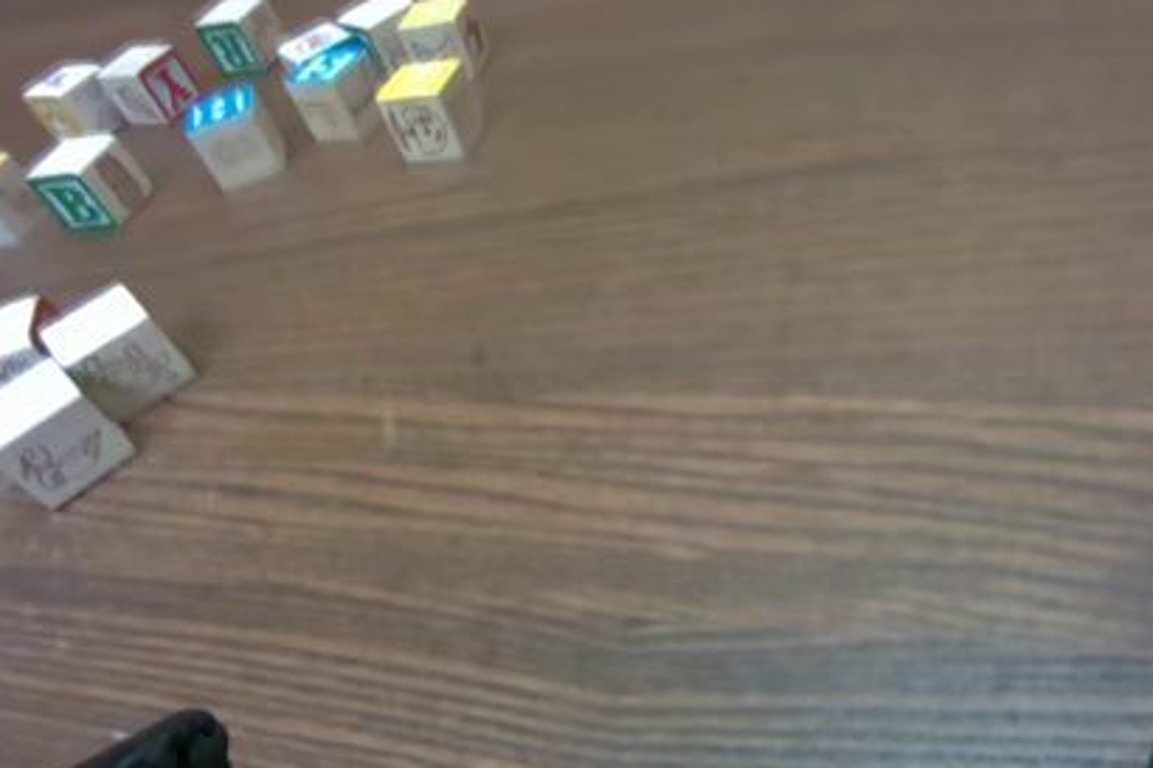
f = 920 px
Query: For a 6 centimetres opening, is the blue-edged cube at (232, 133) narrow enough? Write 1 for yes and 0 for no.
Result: 1
